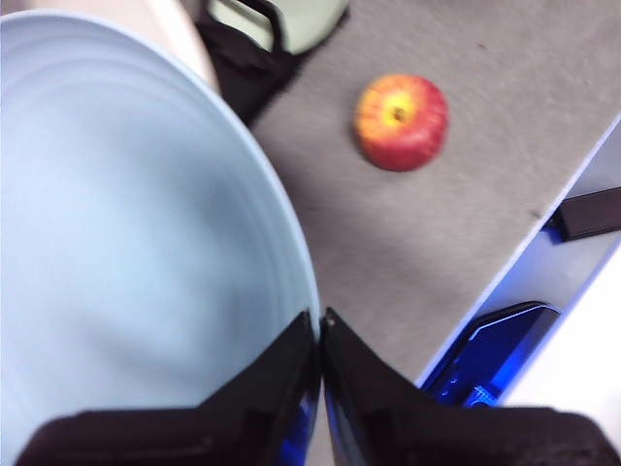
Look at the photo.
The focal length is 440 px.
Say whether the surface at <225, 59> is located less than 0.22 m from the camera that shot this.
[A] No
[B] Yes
A
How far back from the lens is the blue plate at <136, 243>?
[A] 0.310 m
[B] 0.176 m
B
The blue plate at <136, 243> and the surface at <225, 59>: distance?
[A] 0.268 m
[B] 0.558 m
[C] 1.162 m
A
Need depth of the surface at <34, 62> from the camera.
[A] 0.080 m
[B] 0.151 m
B
